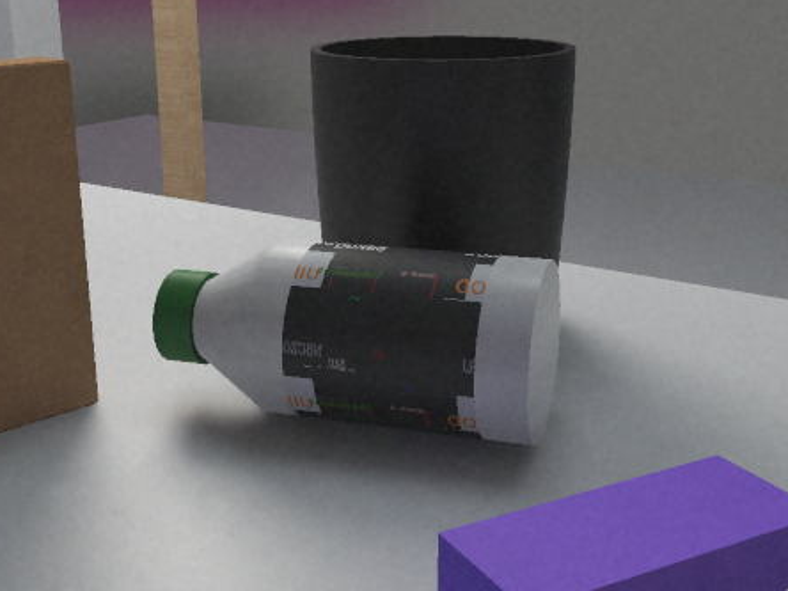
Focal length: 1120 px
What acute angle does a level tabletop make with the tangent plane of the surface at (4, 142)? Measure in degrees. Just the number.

90

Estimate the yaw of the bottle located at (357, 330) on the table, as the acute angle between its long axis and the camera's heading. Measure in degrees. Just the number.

73

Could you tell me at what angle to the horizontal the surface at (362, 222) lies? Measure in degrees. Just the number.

87

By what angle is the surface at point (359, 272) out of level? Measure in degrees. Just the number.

29

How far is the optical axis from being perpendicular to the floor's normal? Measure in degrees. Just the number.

18

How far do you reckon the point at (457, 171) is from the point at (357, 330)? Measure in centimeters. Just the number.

9

